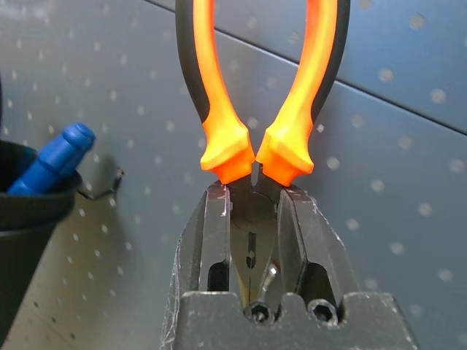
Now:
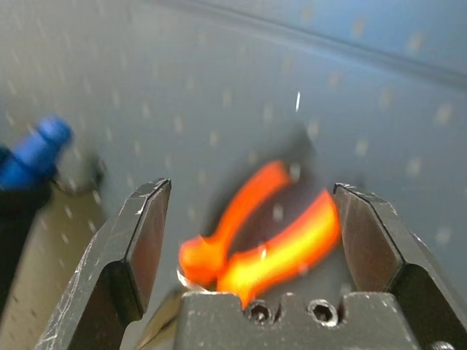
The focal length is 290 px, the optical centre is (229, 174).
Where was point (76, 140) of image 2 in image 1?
[96, 142]
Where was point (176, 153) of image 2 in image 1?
[195, 164]
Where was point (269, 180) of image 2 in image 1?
hidden
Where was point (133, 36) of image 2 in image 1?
[161, 46]
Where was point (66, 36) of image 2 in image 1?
[93, 40]
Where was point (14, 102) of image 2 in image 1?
[35, 100]
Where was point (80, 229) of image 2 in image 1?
[92, 229]
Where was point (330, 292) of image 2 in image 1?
hidden
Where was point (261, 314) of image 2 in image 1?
on the gripper
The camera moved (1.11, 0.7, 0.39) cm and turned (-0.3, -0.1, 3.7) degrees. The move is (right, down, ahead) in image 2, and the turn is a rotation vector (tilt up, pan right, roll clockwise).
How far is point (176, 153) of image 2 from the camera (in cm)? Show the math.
In image 1: (195, 164)
Lens distortion: small
Corrected for the turn = (195, 164) rotated by (0.3, 0.1, -3.7) degrees = (195, 165)
Parallax in x = 195 − 176 = 19 px
Pixels from centre = 195 − 229 = -34 px
Depth = (focal length × move right − pixels from centre × move ahead) ÷ parallax = (290 × 1.11 − (-34) × 0.39) ÷ 19 = (321.9 − (-13.26)) ÷ 19 = 335.16 ÷ 19 = 17.6 cm
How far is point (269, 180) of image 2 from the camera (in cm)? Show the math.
In image 1: hidden, so can't triangulate
Depth ≈ 15.9 cm
